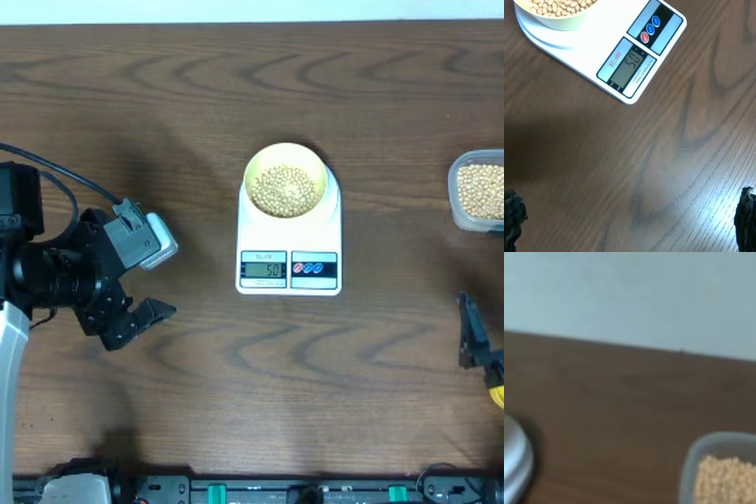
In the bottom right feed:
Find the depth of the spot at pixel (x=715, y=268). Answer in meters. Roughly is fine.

0.59 m

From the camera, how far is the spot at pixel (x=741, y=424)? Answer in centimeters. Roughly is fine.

52 cm

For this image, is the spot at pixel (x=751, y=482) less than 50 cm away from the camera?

Yes

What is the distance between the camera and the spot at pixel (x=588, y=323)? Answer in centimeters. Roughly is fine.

69 cm

